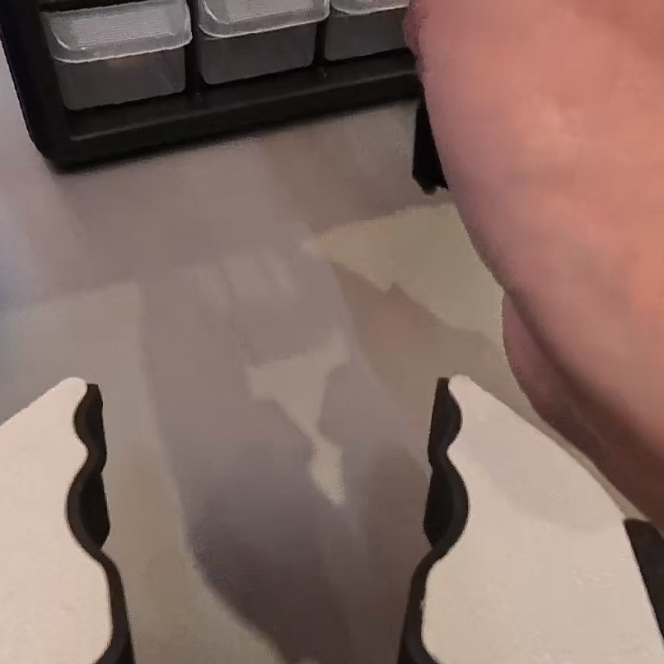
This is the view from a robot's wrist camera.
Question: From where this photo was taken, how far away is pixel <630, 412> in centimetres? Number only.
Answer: 10.9

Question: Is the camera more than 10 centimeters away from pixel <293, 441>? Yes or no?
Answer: Yes

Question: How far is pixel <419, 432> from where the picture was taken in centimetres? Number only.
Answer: 21.8

